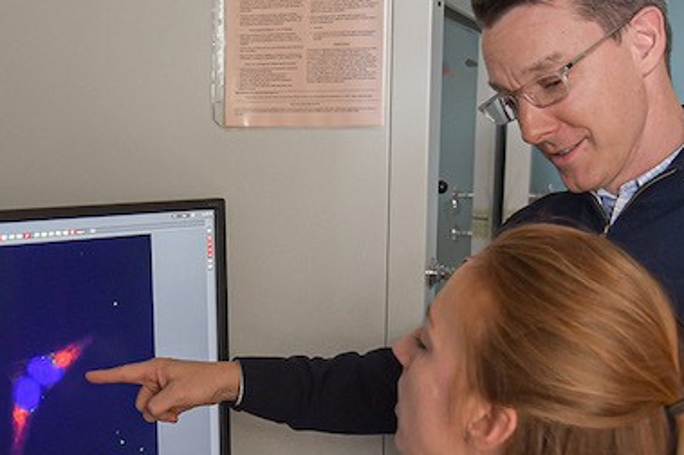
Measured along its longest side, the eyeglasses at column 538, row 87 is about 0.18 m.
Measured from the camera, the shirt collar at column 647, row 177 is 1.69 m away.
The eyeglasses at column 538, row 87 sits 1.62 m from the camera.
